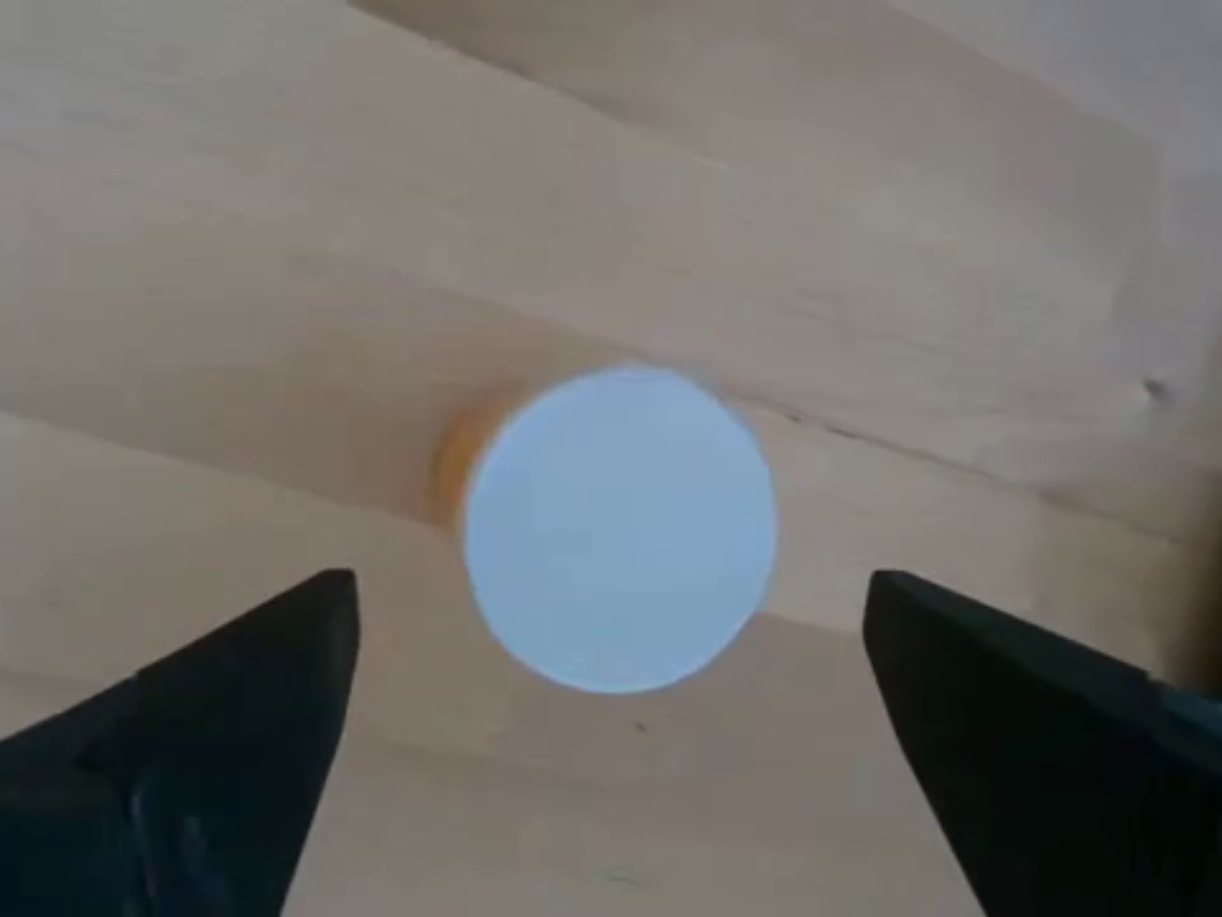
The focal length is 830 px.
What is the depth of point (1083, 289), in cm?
20.4
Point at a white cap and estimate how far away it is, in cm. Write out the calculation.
Location: (622, 531)
Opposite edges: (571, 378), (662, 685)
Size in the image = √((662 - 571)² + (685 - 378)²) = 320 px
True size ≈ 4.5 cm
Depth = focal length × true size / size in the image = 830 × 4.5 / 320 = 11.7 cm
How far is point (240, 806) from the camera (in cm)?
6.5
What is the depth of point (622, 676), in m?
0.115
